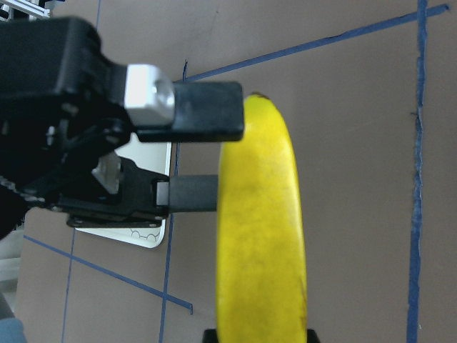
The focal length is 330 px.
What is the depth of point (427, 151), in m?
0.34
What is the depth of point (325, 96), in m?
0.42
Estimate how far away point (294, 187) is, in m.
0.13
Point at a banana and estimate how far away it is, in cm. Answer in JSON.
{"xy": [260, 274], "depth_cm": 12.5}
